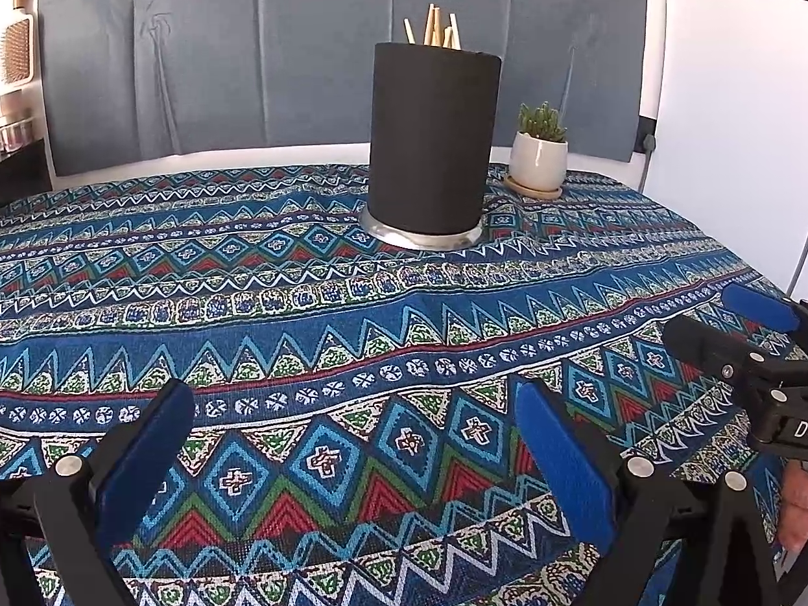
To push the potted plant out of the shot without it ever being centred, should the camera turn right or left? left
If a robot cleared objects in order of distance from the camera, farthest first, would the potted plant be cleared before the tall black cup? yes
Does the potted plant fail to be nearer the lens than the tall black cup? yes
